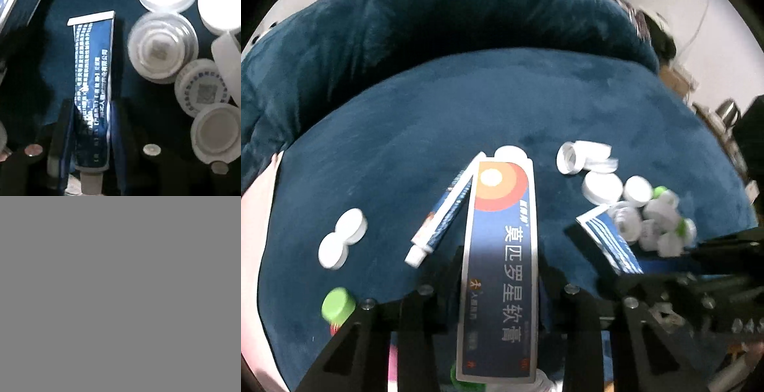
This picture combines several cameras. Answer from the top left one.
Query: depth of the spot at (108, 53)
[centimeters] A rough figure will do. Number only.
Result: 12
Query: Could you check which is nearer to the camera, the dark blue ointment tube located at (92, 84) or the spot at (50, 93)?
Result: dark blue ointment tube located at (92, 84)
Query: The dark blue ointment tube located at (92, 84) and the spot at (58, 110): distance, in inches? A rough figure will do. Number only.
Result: 2
